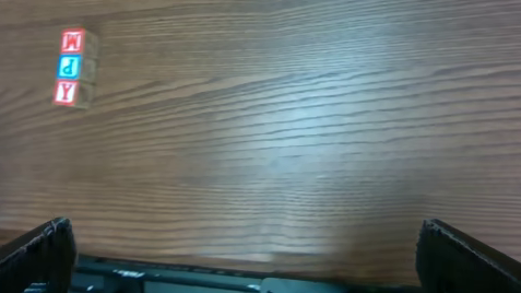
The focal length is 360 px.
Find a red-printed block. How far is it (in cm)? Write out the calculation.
Position in the image: (73, 94)
Edge pixels: (54, 91), (91, 96)
Apparent size = sqrt((91 - 54)**2 + (96 - 91)**2) = 37 px
Real size ~ 4.2 cm
Depth = focal length * real size / apparent size = 360 * 4.2 / 37 = 40.9 cm
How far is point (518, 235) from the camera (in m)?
0.306
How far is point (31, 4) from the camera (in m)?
0.483
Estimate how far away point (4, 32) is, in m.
0.490
